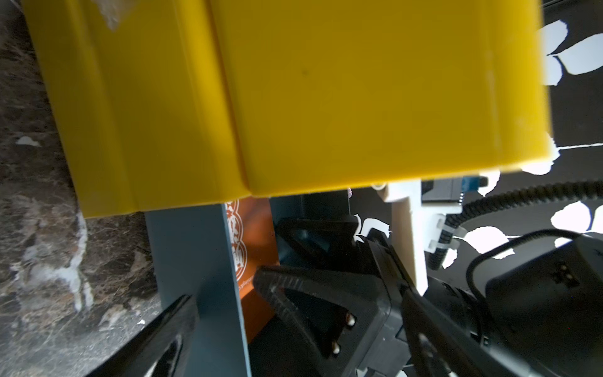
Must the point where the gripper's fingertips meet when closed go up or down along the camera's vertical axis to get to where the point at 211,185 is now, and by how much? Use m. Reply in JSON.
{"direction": "up", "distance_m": 0.050}

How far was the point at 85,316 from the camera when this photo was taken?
0.14 metres

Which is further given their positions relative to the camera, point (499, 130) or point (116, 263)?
point (116, 263)

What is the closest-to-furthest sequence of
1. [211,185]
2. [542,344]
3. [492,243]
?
[211,185], [542,344], [492,243]

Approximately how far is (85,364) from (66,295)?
0.05 m

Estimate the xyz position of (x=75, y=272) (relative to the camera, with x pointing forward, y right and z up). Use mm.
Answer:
(141, -148, -56)

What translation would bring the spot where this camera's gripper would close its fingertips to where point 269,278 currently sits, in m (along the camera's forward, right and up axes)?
(0.030, -0.016, -0.002)

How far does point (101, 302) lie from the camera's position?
0.15m

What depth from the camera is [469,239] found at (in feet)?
1.97

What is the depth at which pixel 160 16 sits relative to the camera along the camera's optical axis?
0.06 meters

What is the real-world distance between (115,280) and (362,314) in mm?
178

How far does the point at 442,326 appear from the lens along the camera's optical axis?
0.232 ft

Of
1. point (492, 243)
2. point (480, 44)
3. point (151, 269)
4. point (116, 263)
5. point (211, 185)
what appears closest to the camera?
point (480, 44)

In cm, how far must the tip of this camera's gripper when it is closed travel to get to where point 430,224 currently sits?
9.3

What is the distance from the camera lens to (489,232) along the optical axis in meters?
0.58

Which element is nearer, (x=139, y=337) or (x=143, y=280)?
(x=139, y=337)

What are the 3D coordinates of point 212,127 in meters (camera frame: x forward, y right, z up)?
(0.063, -0.025, 0.015)

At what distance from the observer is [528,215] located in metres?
0.54

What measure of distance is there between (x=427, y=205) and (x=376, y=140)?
97 millimetres

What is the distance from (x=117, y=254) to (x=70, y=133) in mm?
94

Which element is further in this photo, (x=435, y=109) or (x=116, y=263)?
(x=116, y=263)

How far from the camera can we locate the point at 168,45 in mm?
63

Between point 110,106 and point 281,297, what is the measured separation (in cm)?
12.4

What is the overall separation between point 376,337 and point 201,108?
126 mm

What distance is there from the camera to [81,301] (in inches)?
5.60

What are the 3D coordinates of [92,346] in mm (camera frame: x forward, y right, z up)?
(144, -139, -105)

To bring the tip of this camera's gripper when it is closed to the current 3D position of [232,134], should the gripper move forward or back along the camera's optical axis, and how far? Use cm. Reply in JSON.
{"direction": "back", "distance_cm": 3.0}
